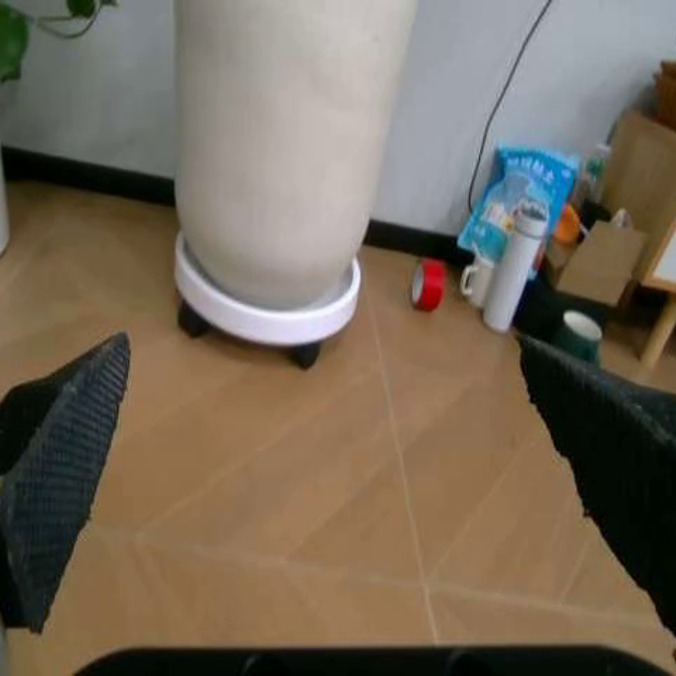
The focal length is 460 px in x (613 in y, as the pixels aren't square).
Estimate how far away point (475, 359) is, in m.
1.05
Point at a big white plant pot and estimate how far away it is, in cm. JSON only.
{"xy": [288, 83], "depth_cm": 66.5}
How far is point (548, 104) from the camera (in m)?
1.18
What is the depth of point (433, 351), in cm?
104.5
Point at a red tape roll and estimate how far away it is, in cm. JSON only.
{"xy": [428, 280], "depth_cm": 110.2}
